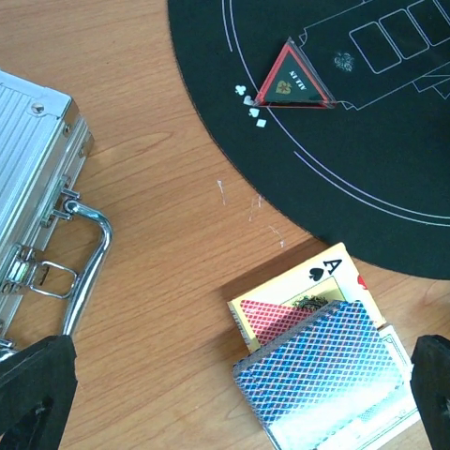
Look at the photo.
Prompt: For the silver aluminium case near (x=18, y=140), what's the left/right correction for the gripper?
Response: It comes to 122 millimetres left.

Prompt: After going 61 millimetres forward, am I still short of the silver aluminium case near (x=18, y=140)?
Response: yes

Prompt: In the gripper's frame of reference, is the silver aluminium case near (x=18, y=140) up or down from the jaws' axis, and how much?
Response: You'd move 31 millimetres up.

